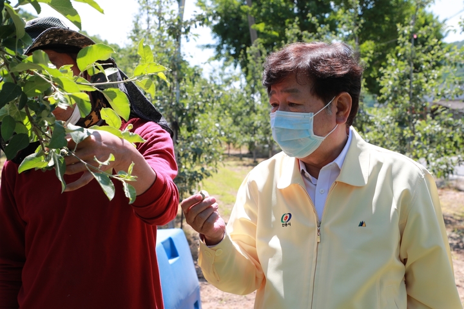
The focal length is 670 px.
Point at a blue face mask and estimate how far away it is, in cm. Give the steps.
Location: (296, 132)
Opposite edges: (270, 122), (321, 141)
Apparent size = √((321 − 270)² + (141 − 122)²) = 54 px
Physical size ≈ 13.8 cm
Depth = focal length × physical size / apparent size = 670 × 13.8 / 54 = 171.2 cm
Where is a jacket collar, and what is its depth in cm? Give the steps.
Location: (347, 170)
Opposite edges: (280, 176), (369, 159)
Apparent size = √((369 − 280)² + (176 − 159)²) = 91 px
Physical size ≈ 22.3 cm
Depth = focal length × physical size / apparent size = 670 × 22.3 / 91 = 164.2 cm
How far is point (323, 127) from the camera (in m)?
1.689
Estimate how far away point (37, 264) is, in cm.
149.4
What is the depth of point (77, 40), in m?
1.459
